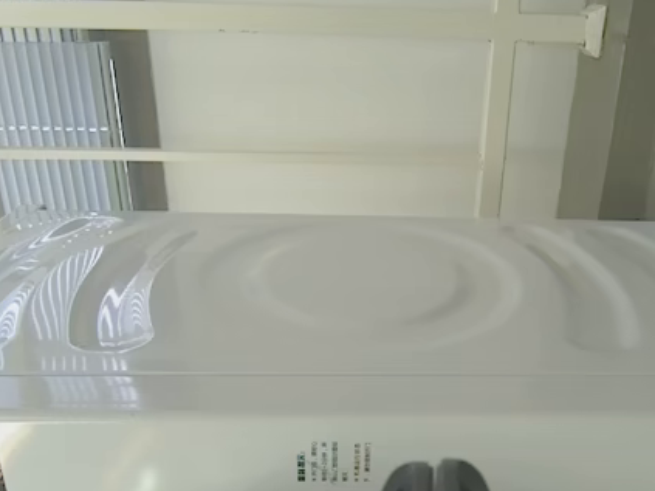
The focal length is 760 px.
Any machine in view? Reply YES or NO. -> YES
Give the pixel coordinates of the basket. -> not found
